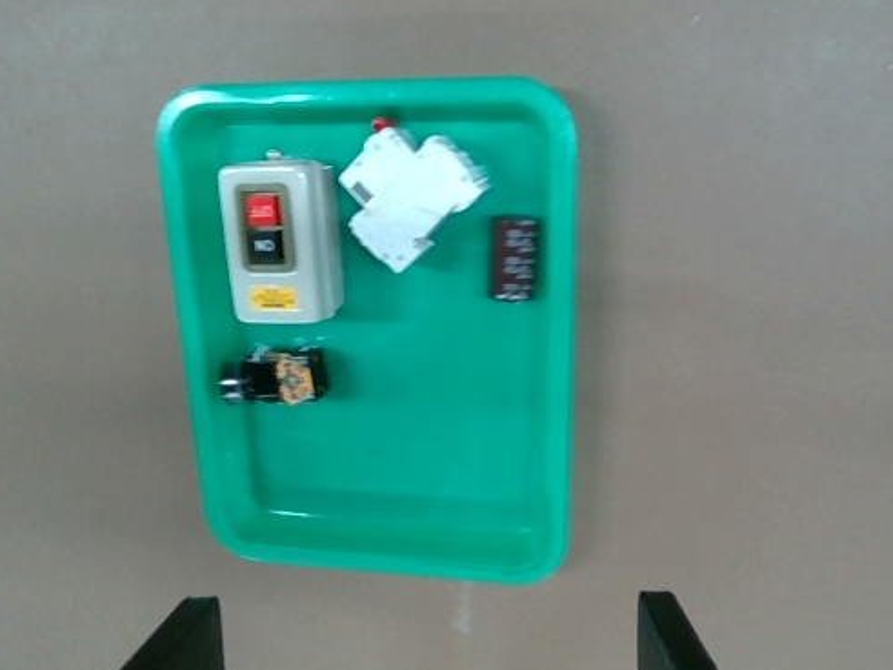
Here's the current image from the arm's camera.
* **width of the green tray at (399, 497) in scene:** 26.6 cm
